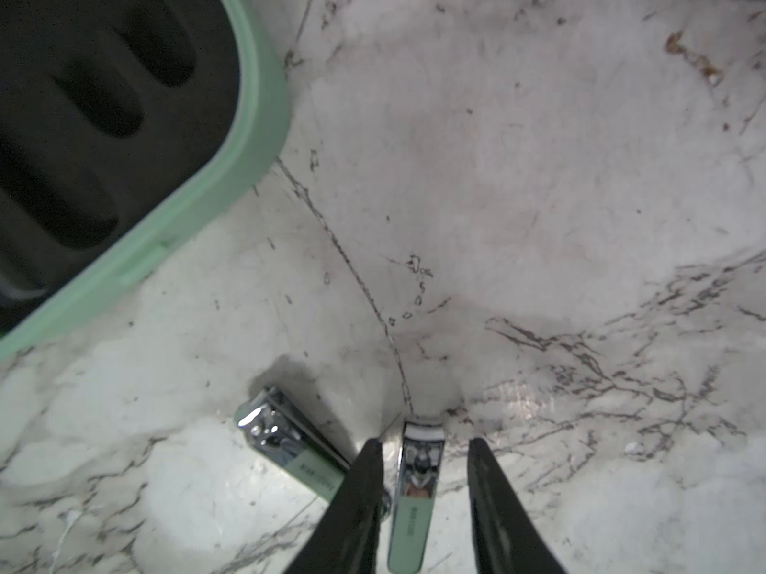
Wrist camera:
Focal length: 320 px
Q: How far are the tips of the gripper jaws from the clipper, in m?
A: 0.011 meters
